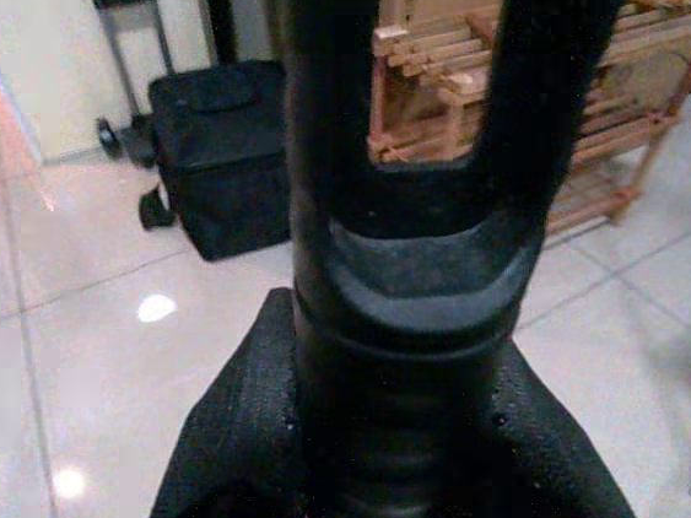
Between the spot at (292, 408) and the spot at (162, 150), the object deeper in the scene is the spot at (162, 150).
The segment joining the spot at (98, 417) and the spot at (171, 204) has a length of 18.9 inches.
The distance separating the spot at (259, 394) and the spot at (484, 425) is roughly 1.1 inches.
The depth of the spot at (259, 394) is 2.5 inches.
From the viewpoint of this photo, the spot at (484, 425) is 2.5 inches away.
